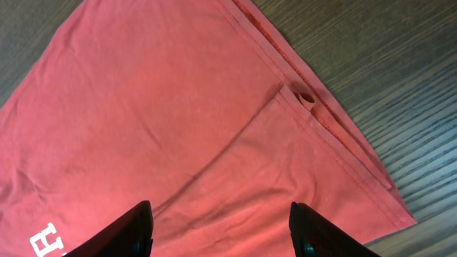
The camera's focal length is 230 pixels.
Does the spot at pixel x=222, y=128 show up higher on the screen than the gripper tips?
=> Yes.
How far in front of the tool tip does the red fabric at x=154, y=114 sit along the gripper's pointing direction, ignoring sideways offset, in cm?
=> Approx. 16.3 centimeters.
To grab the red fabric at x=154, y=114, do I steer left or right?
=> Looks like left.
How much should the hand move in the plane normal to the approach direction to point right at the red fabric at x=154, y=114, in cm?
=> It's 7.9 centimeters left and 2.0 centimeters down in the gripper's frame.
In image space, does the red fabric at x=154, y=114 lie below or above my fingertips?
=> The red fabric at x=154, y=114 appears above the fingertips in the picture.
